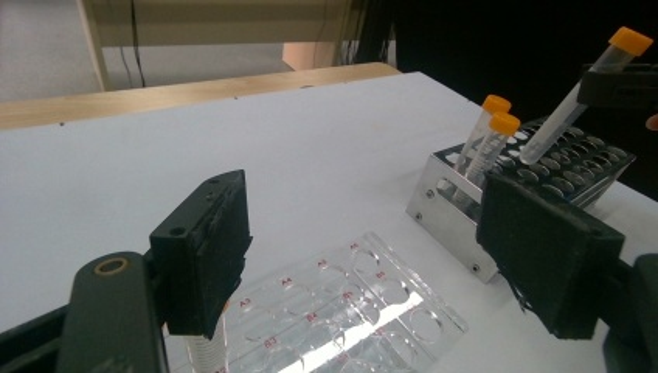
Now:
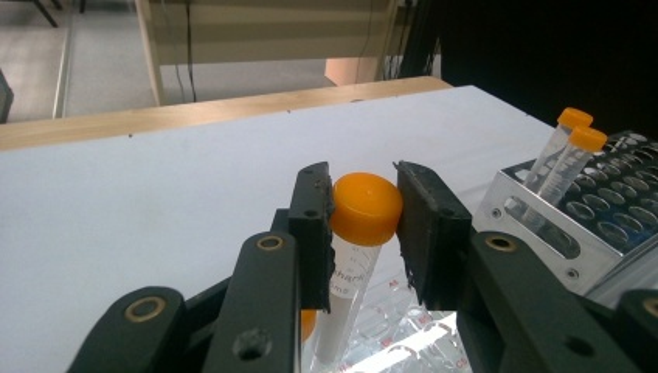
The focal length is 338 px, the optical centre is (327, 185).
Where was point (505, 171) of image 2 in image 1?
[436, 155]
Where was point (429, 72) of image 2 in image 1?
[384, 57]
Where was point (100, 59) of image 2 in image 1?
[31, 38]
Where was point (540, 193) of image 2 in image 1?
[467, 174]
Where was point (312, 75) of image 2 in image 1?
[269, 59]
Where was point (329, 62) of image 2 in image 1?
[286, 47]
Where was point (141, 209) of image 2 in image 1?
[75, 201]
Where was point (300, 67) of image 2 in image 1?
[257, 51]
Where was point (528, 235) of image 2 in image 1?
[457, 214]
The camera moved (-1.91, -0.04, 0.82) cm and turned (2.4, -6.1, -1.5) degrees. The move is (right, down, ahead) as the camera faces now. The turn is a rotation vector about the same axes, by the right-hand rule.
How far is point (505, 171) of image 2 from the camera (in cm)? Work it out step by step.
Match in image 1: (436, 155)
Lens distortion: small
Corrected for the turn = (436, 155) rotated by (-2.4, 6.1, 1.5) degrees = (478, 172)
Disparity in x = 478 - 505 = -27 px
Pixels from centre = 478 - 327 = 151 px
Depth = (focal length * move right - pixels from centre * move ahead) / disparity = (338 * (-1.91) - 151 * 0.82) / (-27) = (-645.58 - 123.82) / (-27) = -769.4 / (-27) = 28.5 cm
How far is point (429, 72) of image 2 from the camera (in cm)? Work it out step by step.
Match in image 1: (384, 57)
Lens distortion: small
Corrected for the turn = (384, 57) rotated by (-2.4, 6.1, 1.5) degrees = (424, 72)
Disparity in x = 424 - 429 = -5 px, too small to triangulate
Depth by eye ≈ 157.8 cm
